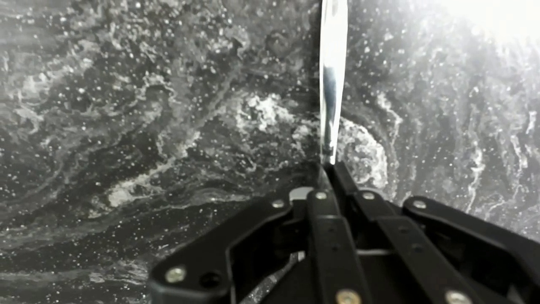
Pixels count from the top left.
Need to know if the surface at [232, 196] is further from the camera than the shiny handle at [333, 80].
Yes
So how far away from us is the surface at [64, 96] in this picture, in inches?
6.4 in
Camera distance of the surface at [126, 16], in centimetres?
15.2 cm
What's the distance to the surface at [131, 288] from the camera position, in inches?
7.6 in
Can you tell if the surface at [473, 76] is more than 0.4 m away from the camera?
No
